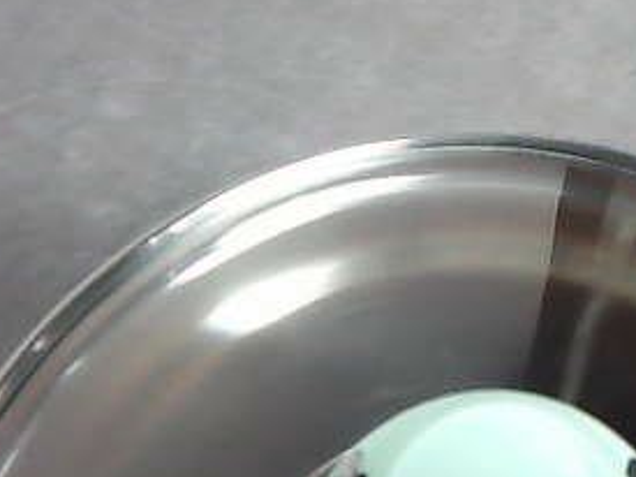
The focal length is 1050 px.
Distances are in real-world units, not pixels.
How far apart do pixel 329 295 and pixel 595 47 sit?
0.238m

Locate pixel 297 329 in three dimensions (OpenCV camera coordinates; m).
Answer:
(-0.003, 0.015, 0.177)

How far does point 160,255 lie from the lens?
6.79 inches

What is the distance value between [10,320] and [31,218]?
37 mm

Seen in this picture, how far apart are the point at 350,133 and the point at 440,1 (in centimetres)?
6.9

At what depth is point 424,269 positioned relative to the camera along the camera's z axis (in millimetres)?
177

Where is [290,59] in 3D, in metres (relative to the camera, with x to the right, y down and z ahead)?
(-0.010, -0.065, 0.391)

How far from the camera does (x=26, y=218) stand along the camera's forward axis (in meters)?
0.368

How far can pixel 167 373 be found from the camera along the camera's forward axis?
6.75 inches

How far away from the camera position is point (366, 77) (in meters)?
0.383

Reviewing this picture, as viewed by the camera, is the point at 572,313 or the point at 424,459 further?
the point at 572,313

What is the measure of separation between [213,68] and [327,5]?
0.049 meters

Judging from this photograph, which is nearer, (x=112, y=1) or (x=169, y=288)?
(x=169, y=288)

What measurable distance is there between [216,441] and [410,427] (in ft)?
0.215

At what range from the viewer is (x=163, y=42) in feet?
1.314

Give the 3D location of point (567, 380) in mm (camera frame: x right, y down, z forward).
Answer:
(41, 24, 169)

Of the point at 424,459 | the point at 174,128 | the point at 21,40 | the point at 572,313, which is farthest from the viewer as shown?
the point at 21,40

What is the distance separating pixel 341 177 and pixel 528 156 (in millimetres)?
32

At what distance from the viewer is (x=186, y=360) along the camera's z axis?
173mm

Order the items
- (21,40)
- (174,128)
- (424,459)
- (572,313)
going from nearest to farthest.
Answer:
(424,459), (572,313), (174,128), (21,40)

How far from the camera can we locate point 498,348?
0.571 ft

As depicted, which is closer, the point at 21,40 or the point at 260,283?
the point at 260,283

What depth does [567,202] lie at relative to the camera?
0.172m
